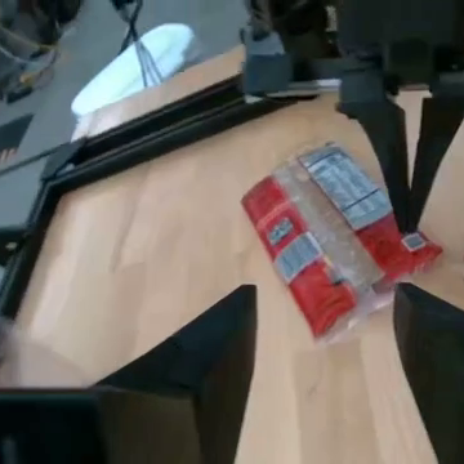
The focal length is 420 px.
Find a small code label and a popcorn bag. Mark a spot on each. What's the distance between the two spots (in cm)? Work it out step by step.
Small code label: at (300, 253), depth ≈ 32.1 cm
Popcorn bag: at (317, 206), depth ≈ 34.1 cm
Gap in the image plane ≈ 4.0 cm
Depth gap = 34.1 - 32.1 = 2.0 cm
Straight-line distance = sqrt(gap in the image plane^2 + depth gap^2) = sqrt(4.0^2 + 2.0^2) = 4.5 cm
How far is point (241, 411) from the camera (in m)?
0.088
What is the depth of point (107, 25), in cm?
355.2
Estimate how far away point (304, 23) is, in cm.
40.9
